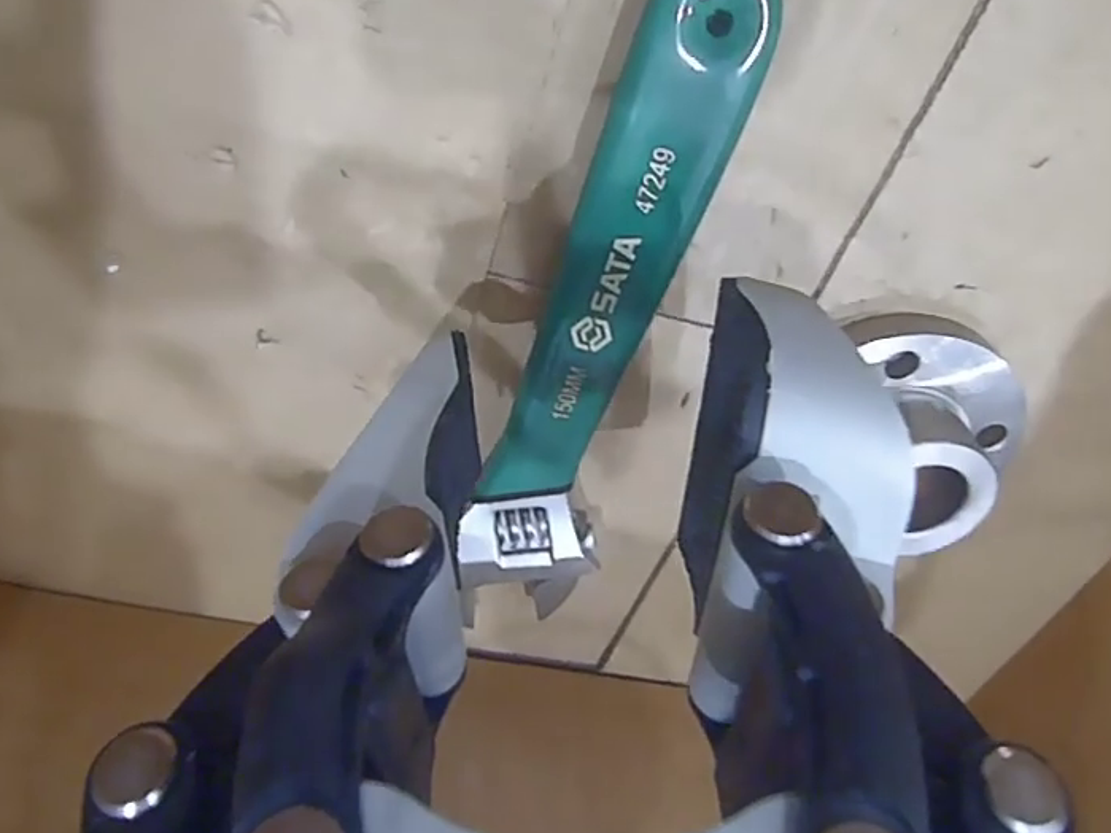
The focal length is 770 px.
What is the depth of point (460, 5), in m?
0.113
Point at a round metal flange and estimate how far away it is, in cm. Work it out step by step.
Location: (919, 353)
Endpoints: (925, 394), (974, 331)
Size in pixels = √((974 − 925)² + (394 − 331)²) = 80 px
Actual size ≈ 1.5 cm
Distance = focal length × actual size ÷ size in pixels = 770 × 1.5 ÷ 80 = 14.4 cm
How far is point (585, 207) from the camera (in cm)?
12.5
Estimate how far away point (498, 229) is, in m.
0.134
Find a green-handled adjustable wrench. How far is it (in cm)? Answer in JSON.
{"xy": [708, 32], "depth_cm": 10.9}
